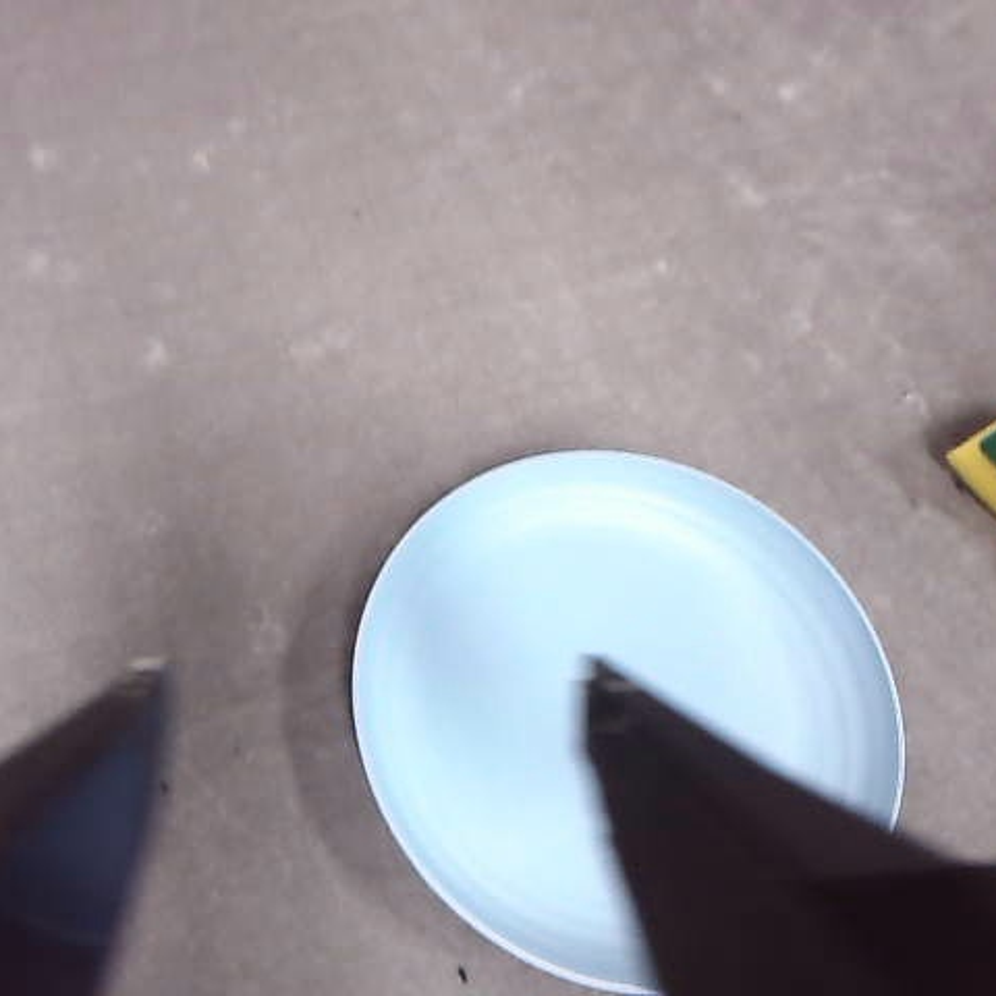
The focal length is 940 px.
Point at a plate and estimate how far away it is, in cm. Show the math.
Pixel: (638, 561)
Endpoints: (400, 842), (821, 557)
Size in the image = sqrt((821 - 400)**2 + (842 - 557)**2) = 508 px
Physical size ~ 20.0 cm
Distance = focal length * physical size / size in the image = 940 * 20.0 / 508 = 37.0 cm
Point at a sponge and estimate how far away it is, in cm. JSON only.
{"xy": [988, 461], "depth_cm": 40.4}
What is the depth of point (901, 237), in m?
0.49
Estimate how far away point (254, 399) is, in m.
0.43
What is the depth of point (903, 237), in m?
0.49
